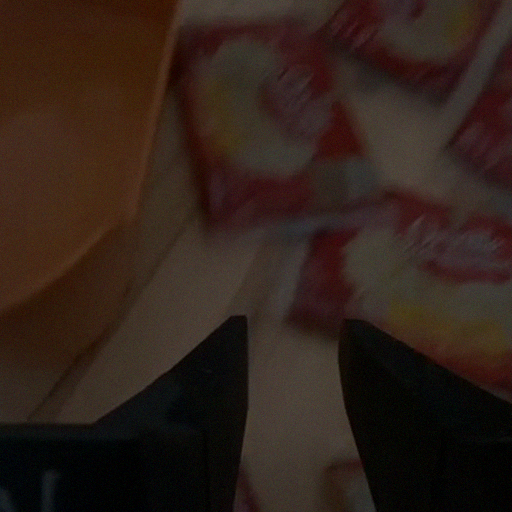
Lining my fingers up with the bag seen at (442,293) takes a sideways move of 9 centimetres right.
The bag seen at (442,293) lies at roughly 25 centimetres from the camera.
